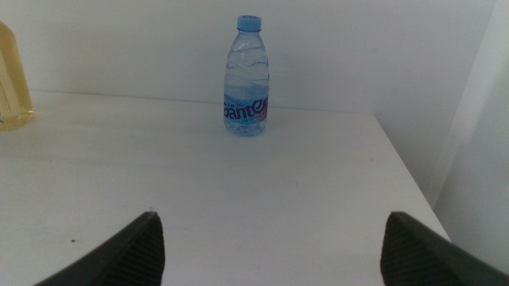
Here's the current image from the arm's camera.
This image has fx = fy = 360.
Q1. How far left or right of the fingertips is the bottle located at x=246, y=75, in inches? Digits only. Positive means right.
A1. -0.7

Q2. What is the forward (approach-axis) distance from the jaw tips to the bottle located at x=246, y=75, in inches? Digits only.
A2. 15.6

